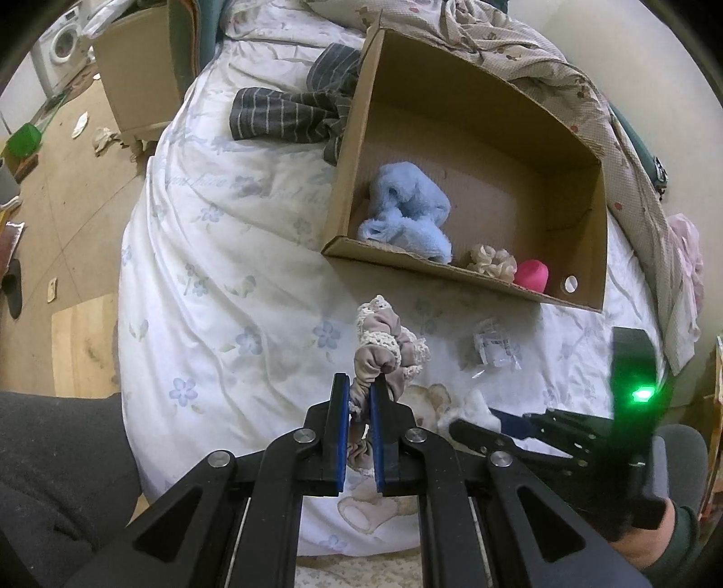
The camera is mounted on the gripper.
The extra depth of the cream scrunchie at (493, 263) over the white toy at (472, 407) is five centimetres.
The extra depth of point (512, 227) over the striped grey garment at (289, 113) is four centimetres.
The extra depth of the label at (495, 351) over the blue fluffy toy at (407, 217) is five centimetres.
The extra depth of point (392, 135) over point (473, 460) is eighteen centimetres.
